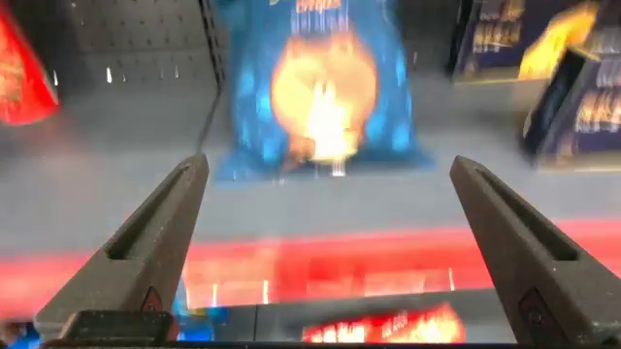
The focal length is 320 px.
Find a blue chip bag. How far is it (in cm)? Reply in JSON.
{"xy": [320, 96], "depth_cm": 25.0}
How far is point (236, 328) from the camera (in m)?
0.597
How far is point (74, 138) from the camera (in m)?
0.359
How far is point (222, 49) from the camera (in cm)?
42.8
